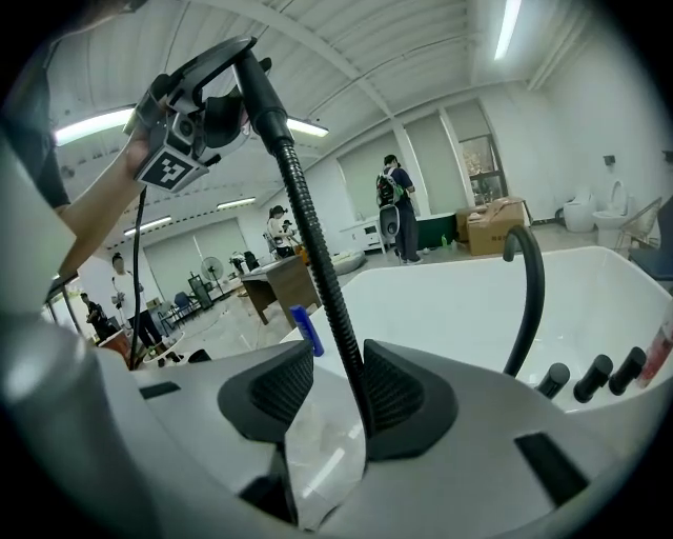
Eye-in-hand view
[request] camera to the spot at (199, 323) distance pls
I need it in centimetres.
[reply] about 285.2 cm
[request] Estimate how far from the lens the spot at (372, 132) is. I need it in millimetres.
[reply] about 2774 mm
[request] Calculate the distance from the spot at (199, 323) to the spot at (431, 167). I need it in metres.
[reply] about 6.058 m
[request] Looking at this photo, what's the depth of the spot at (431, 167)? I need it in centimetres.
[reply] about 260.4 cm
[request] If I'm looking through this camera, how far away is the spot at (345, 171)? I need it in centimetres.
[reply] about 353.5 cm
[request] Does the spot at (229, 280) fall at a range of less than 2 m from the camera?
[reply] nope
